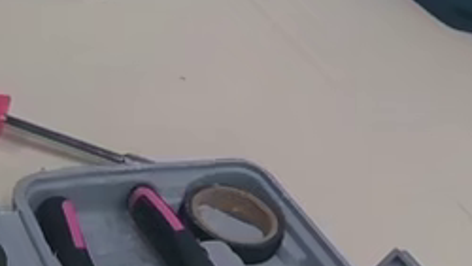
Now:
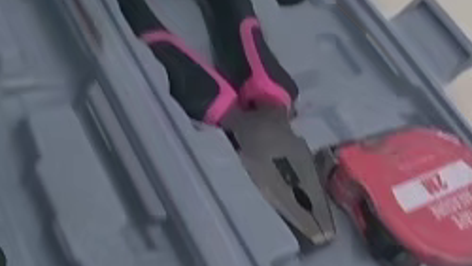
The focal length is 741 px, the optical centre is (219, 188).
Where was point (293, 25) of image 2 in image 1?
out of view
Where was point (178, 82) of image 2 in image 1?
out of view
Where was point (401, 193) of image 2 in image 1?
out of view
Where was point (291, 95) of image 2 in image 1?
out of view
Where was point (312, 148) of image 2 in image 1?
out of view
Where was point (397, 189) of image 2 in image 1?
out of view
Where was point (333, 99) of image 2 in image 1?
out of view
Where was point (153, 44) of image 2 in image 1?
out of view
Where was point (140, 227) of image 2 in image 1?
out of view
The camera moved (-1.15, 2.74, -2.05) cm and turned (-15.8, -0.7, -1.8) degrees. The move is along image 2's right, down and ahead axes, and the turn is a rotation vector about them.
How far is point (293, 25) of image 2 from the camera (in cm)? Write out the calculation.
Same point in image 1: out of view, so can't triangulate
Depth by eye ≈ 30.3 cm
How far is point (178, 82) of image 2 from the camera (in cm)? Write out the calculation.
Same point in image 1: out of view, so can't triangulate
Depth by eye ≈ 25.2 cm
